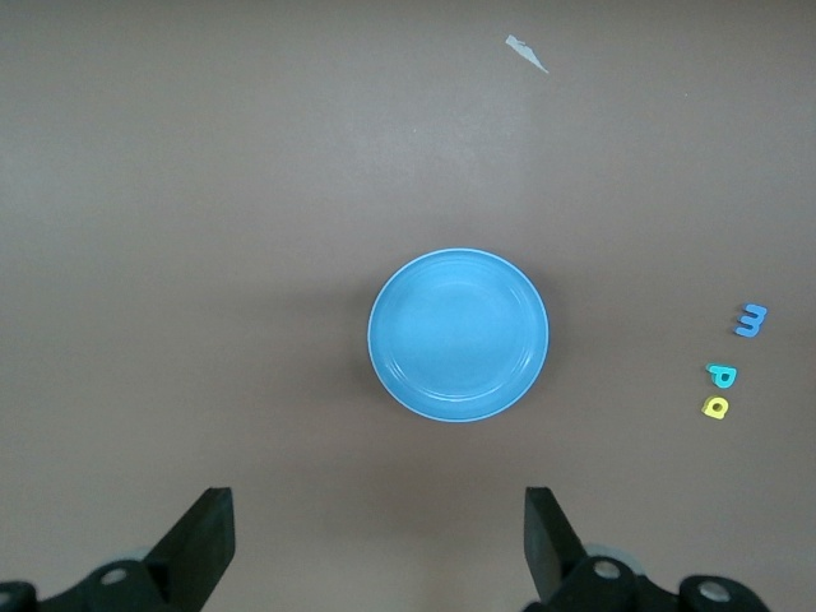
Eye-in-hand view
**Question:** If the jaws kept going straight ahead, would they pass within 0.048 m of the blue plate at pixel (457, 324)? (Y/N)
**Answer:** N.

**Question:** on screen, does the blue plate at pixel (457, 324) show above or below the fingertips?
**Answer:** Above.

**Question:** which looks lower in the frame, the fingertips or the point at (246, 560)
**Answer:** The point at (246, 560).

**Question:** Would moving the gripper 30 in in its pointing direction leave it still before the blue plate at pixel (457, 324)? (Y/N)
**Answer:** N.

